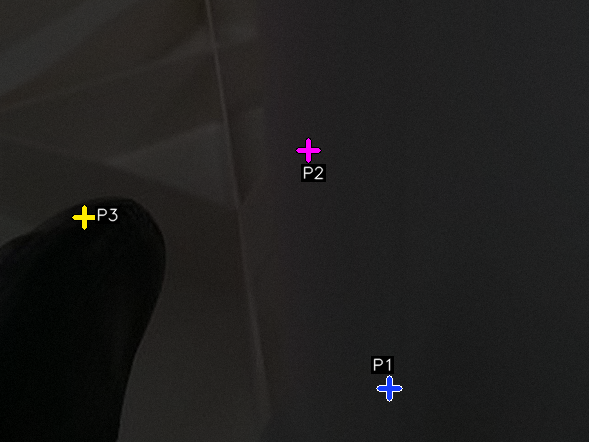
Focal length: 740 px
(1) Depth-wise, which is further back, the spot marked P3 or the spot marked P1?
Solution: the spot marked P3
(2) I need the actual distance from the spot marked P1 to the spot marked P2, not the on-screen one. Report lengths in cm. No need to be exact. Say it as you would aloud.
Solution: two centimetres
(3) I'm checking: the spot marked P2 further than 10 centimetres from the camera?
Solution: no
